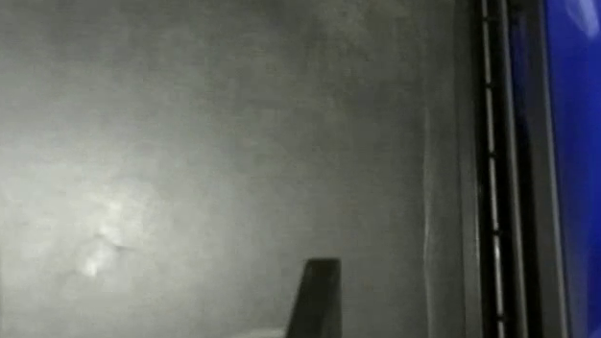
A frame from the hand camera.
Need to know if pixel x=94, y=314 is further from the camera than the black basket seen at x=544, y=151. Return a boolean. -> true
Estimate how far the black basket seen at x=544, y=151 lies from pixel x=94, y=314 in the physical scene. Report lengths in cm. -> 16.4 cm
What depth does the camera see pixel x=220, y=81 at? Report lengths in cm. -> 28.5 cm
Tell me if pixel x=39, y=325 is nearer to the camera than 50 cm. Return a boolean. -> true
